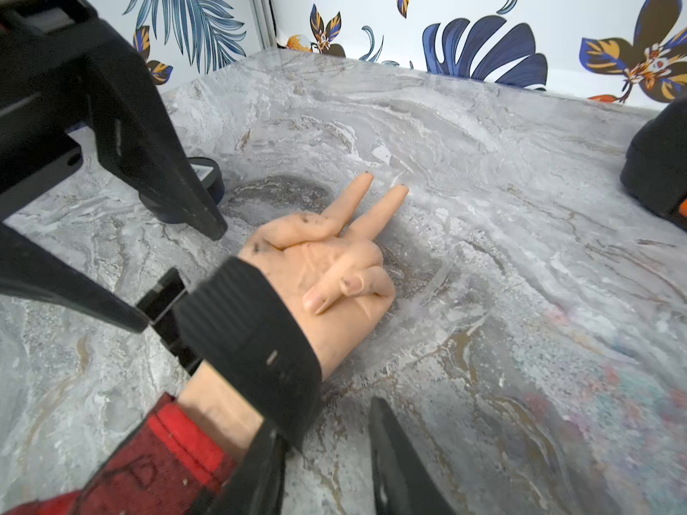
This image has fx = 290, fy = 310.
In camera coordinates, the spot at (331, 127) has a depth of 15 inches.
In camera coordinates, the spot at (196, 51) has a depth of 23 inches.
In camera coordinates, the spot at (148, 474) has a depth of 4 inches.
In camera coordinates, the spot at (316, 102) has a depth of 17 inches.
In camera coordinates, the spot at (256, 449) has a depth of 3 inches.
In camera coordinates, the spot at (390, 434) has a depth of 3 inches.
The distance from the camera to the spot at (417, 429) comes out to 6 inches.
